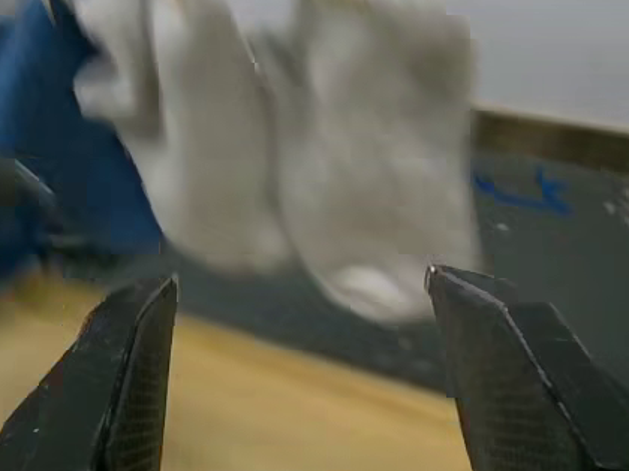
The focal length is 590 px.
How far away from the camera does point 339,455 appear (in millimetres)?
273

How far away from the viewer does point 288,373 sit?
297 millimetres

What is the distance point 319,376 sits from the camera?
29.5 cm

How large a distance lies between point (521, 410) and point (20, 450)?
58 mm

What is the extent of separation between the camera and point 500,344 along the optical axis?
8.0 cm

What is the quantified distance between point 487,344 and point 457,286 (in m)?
0.01

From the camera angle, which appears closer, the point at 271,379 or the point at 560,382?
the point at 560,382

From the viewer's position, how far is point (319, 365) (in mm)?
299

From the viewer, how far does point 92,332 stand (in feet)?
0.25

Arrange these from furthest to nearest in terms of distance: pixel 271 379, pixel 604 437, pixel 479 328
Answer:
1. pixel 271 379
2. pixel 479 328
3. pixel 604 437

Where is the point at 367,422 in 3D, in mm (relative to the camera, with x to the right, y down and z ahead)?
(24, 88, 280)

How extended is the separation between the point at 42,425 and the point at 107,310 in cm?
2.2

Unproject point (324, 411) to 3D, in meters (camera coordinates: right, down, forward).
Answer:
(0.004, 0.085, 0.284)

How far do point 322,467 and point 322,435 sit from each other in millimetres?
14

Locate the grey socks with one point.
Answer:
[375,139]

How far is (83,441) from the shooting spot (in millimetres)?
60

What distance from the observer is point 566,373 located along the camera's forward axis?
7.0 cm

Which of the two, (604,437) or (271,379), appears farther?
(271,379)
